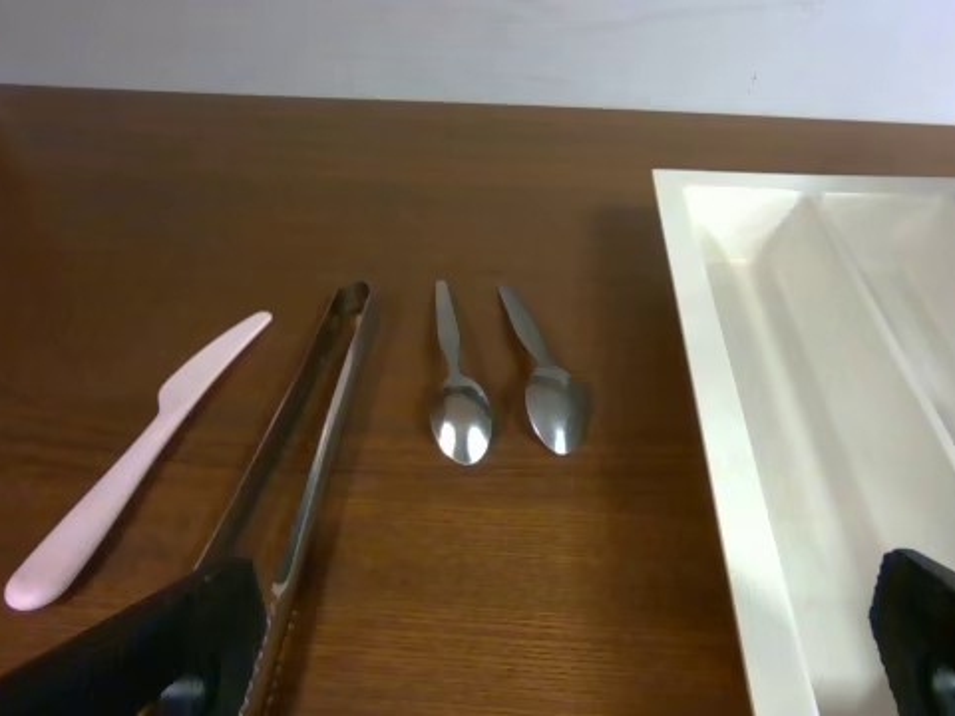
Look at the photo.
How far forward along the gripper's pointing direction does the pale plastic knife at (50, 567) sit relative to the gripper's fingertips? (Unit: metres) 0.109 metres more.
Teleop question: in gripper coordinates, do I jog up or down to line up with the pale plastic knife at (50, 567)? Move the gripper down.
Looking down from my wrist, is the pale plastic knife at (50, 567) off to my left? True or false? True.
